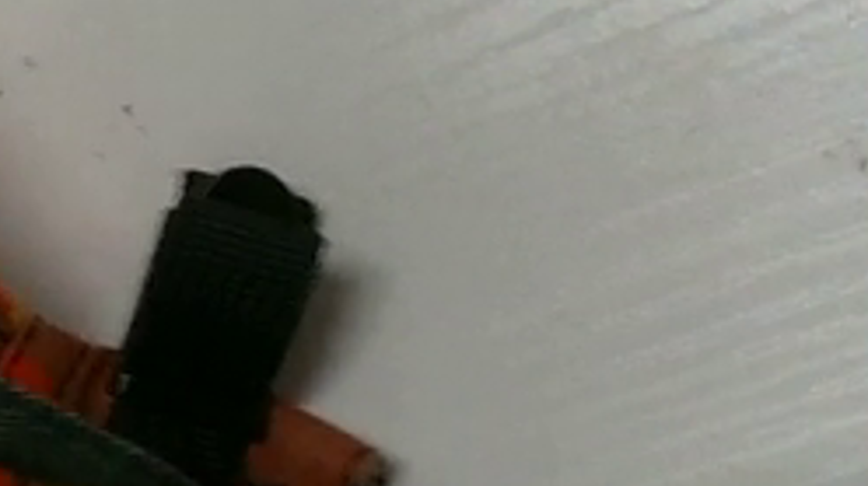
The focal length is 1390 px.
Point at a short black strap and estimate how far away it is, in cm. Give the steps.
Pixel: (225, 309)
Endpoints: (143, 297), (288, 349)
Apparent size = √((288 - 143)² + (349 - 297)²) = 154 px
Physical size ≈ 1.5 cm
Distance = focal length × physical size / apparent size = 1390 × 1.5 / 154 = 13.5 cm
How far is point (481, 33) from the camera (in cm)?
14.8
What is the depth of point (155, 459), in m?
0.128
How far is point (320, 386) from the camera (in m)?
0.158
